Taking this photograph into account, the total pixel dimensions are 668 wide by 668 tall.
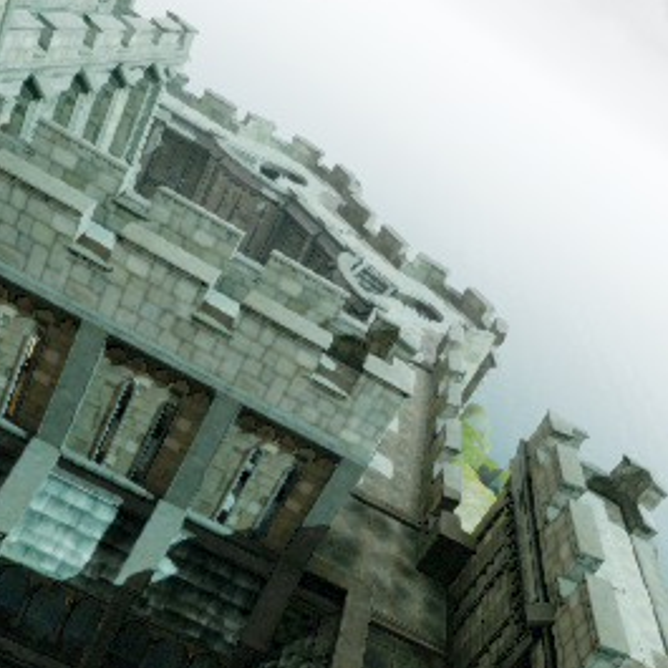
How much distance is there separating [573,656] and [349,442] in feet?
23.2

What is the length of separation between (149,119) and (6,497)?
2389 cm

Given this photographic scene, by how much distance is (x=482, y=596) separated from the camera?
20.6 m

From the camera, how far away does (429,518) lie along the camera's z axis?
81.7 ft

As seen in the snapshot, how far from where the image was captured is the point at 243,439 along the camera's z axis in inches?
754

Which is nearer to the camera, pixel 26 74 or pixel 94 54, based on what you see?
pixel 26 74

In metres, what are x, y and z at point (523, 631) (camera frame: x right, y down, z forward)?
(4.25, 6.69, 16.89)

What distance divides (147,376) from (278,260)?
14.7 feet

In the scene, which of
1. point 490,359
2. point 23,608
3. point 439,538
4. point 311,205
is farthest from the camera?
point 311,205

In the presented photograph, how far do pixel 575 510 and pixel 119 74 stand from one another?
23566 mm

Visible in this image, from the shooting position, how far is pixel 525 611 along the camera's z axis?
15.7 meters

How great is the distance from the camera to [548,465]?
20.5 metres

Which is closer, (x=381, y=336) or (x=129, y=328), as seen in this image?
(x=129, y=328)

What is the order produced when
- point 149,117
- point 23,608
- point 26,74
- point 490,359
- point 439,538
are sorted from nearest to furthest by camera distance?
point 23,608 → point 439,538 → point 26,74 → point 149,117 → point 490,359

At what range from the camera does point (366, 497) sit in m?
25.4

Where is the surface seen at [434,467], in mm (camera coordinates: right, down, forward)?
(3669, 4858, 28051)

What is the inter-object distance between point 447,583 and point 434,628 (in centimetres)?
231

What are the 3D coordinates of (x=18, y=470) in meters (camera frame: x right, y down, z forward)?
(-7.15, 3.31, 19.35)

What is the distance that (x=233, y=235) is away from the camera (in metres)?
21.0

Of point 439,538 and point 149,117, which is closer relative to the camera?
point 439,538

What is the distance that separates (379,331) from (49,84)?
1292 centimetres

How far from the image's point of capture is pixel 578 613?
14.6 metres

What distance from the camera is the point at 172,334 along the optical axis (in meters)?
18.3
